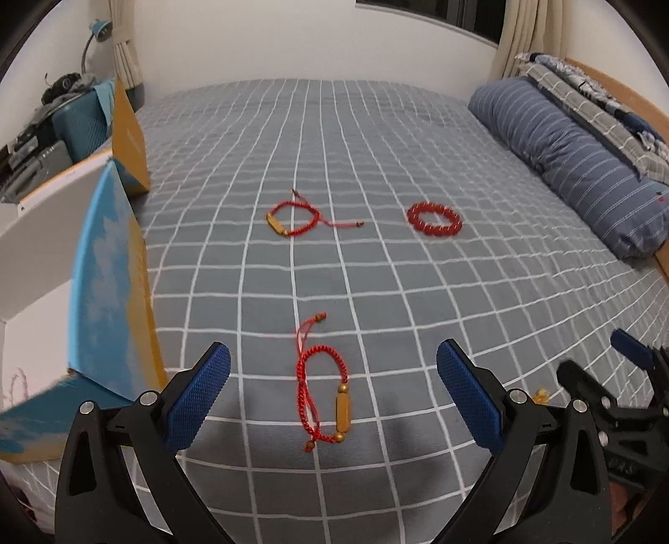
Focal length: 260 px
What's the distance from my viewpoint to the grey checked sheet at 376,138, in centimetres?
~54.7 cm
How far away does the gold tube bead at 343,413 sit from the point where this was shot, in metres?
~0.164 m
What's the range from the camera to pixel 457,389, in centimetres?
~8.6 cm
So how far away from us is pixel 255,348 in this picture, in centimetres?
~19.1 cm
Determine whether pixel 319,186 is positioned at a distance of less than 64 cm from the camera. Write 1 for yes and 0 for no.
1
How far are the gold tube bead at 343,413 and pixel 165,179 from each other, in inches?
~18.6 in
